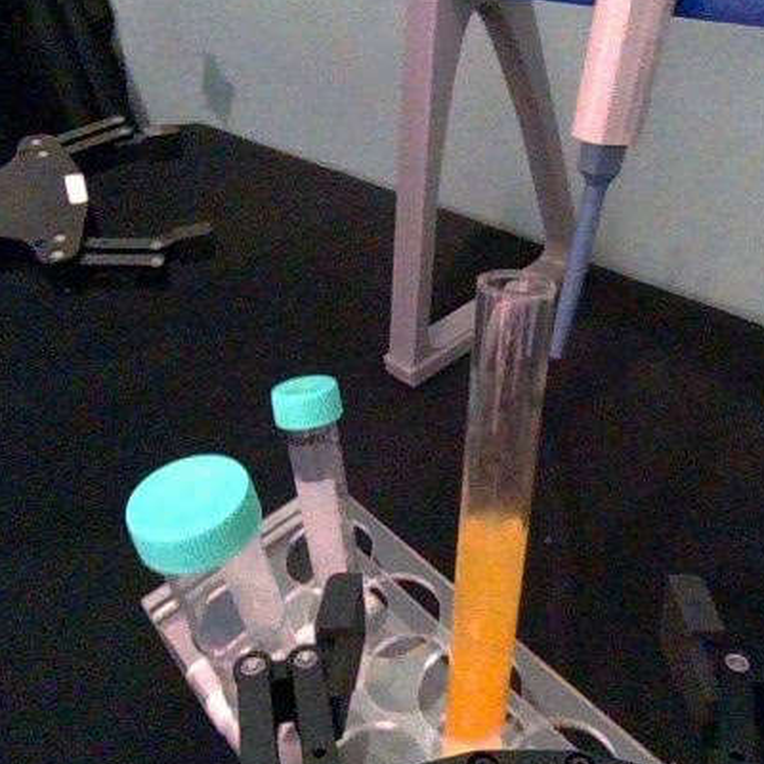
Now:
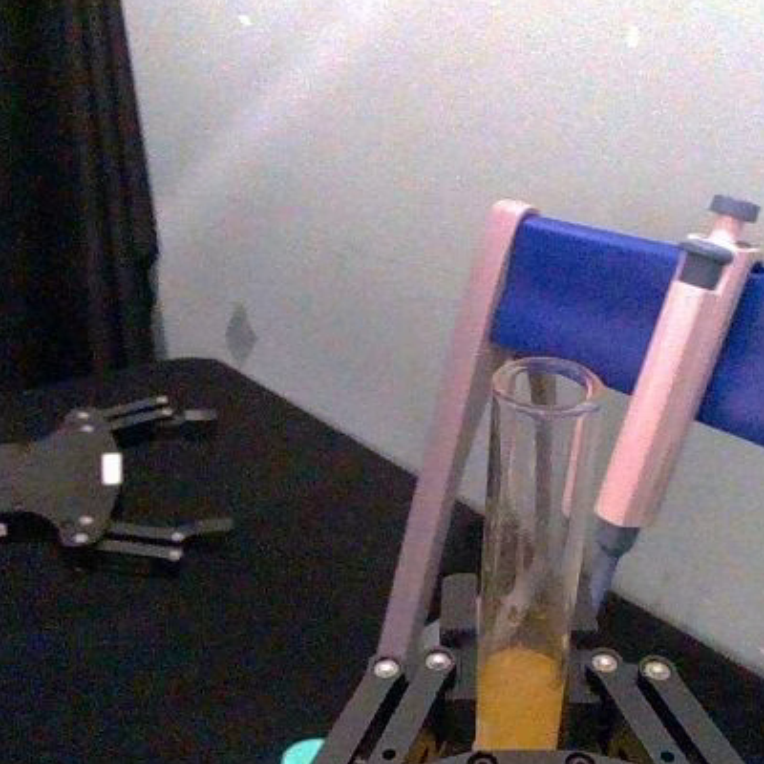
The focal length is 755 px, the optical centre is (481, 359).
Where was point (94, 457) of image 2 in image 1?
[56, 179]
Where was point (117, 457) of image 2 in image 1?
[80, 177]
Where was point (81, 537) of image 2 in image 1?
[58, 254]
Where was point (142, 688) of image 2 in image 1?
[167, 410]
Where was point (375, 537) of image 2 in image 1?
[379, 259]
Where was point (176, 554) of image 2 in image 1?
[158, 261]
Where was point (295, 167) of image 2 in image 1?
out of view
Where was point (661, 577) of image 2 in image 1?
[673, 252]
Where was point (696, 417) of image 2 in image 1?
[678, 10]
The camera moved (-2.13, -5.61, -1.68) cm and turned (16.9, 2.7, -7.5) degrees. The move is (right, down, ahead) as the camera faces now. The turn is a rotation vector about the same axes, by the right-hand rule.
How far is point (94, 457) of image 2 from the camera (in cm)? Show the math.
Same point in image 1: (56, 179)
Lens distortion: small
With the camera's turn undone = (56, 179) rotated by (-16.9, -2.7, 7.5) degrees = (37, 347)
Parallax in y = 347 - 457 = -110 px
Pixels from centre = 347 - 359 = -12 px
Depth = (focal length · move down - pixels from centre · move ahead) / parallax = (755 · (-5.61) - (-12) · (-1.68)) / (-110) = (-4235.55 - 20.16) / (-110) = -4255.71 / (-110) = 38.7 cm
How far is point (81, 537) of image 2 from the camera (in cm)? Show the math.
Same point in image 1: (58, 254)
Lens distortion: small
With the camera's turn undone = (58, 254) rotated by (-16.9, -2.7, 7.5) degrees = (17, 420)
Parallax in y = 420 - 537 = -117 px
Pixels from centre = 420 - 359 = 61 px
Depth = (focal length · move down - pixels from centre · move ahead) / parallax = (755 · (-5.61) - 61 · (-1.68)) / (-117) = (-4235.55 - (-102.48)) / (-117) = -4133.07 / (-117) = 35.3 cm
